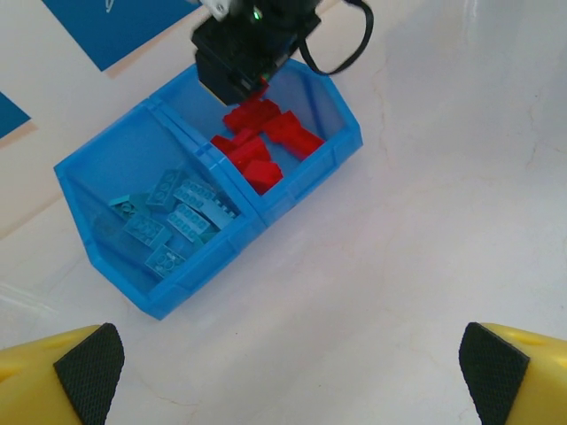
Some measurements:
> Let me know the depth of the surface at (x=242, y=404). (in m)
0.317 m
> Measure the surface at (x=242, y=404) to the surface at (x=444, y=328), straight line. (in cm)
19.3 cm
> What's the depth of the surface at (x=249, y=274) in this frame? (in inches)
15.5 in
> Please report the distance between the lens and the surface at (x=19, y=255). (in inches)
21.6 in
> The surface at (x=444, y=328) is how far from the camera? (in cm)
29.9 cm
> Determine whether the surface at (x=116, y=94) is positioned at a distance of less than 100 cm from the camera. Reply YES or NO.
YES
